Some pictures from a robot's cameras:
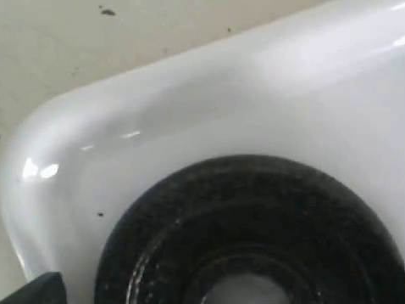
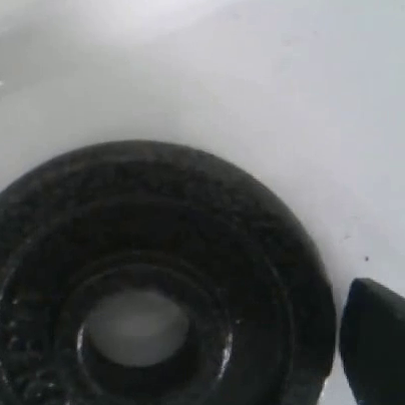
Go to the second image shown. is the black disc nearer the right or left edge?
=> left
